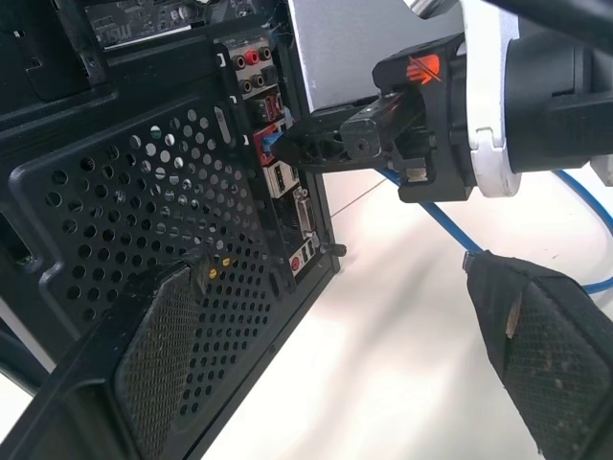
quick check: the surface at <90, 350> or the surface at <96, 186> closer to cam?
The surface at <90, 350>

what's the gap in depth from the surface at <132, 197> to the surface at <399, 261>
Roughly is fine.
147 mm

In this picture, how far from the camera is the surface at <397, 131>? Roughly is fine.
128 mm

